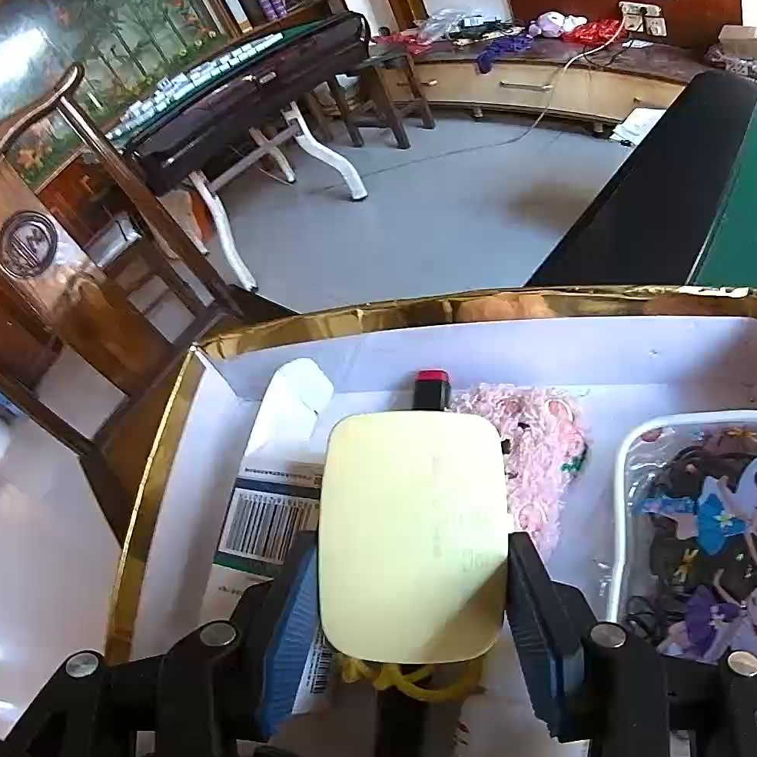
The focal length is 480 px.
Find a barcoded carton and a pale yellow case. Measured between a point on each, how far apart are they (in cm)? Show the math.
Barcoded carton: at (273, 503), depth ~ 13.8 cm
Pale yellow case: at (414, 523), depth ~ 10.6 cm
Difference across the image ~ 4.2 cm
Depth difference = 13.8 - 10.6 = 3.2 cm
Distance = sqrt(difference across the image**2 + depth difference**2) = sqrt(4.2**2 + 3.2**2) = 5.3 cm
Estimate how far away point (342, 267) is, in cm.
146.9
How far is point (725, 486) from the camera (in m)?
0.106
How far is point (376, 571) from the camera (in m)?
0.102
